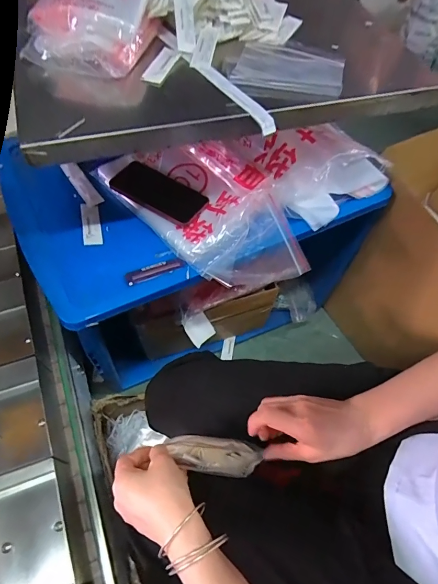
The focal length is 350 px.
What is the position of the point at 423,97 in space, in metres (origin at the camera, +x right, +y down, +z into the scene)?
(0.296, -0.280, 0.560)

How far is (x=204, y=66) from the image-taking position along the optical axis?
21.13 inches

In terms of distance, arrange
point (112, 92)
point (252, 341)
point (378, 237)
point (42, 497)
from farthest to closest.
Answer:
point (252, 341) → point (378, 237) → point (112, 92) → point (42, 497)

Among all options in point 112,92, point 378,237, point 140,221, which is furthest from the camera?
point 378,237

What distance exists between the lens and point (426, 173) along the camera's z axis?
863 mm

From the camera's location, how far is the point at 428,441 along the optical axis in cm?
37.2

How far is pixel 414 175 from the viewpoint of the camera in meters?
0.863

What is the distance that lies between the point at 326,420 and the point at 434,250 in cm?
42.3

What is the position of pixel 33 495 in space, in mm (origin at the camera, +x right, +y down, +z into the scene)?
(-266, 293, 466)

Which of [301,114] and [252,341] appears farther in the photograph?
[252,341]

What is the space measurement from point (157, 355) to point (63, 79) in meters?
0.574

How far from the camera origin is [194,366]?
1.633ft

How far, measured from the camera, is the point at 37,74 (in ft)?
1.728

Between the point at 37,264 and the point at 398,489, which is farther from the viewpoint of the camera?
the point at 37,264

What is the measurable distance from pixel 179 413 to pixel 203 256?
240mm

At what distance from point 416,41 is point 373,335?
1.502 meters

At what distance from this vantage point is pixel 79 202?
63.0cm

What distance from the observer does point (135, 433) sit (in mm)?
722

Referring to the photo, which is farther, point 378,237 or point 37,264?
point 378,237

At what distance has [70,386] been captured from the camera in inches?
22.84

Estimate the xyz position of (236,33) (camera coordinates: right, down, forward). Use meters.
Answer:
(0.025, -0.390, 0.584)

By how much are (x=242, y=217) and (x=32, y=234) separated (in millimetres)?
344

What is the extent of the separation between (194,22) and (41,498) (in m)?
0.733
